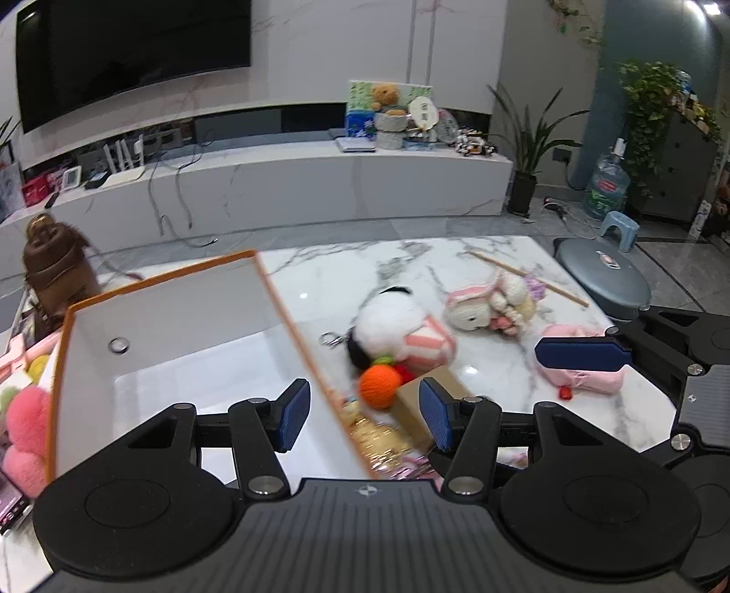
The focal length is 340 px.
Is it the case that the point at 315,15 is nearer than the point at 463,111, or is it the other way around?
the point at 315,15

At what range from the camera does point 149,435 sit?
0.073 meters

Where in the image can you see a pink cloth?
(580, 374)

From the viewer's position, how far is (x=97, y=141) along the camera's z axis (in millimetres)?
1079

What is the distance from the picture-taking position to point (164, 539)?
1.57 inches

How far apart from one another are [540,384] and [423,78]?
59.40 inches

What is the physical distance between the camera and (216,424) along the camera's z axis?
88mm

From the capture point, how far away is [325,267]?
50.5 centimetres

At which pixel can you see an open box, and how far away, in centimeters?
[174, 319], 32.0 centimeters

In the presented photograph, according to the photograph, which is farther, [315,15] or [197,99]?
[197,99]

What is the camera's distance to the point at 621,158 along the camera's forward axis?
1583mm

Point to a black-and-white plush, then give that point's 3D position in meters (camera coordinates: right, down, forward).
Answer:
(393,324), at (0.025, 0.019, 0.333)

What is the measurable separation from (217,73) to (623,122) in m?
2.485

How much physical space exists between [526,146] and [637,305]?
1.302 m

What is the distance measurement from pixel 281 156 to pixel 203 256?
50.5 cm

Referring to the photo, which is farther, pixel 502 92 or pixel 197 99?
pixel 502 92

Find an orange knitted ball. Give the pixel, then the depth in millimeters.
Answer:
(380, 386), 309 millimeters

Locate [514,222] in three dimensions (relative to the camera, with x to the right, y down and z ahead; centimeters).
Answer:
(76.3, -42.7, 161.0)

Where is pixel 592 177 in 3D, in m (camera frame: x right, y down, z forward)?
(1.476, -0.836, 1.755)

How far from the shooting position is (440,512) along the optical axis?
0.052 meters

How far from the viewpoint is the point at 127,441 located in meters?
0.065
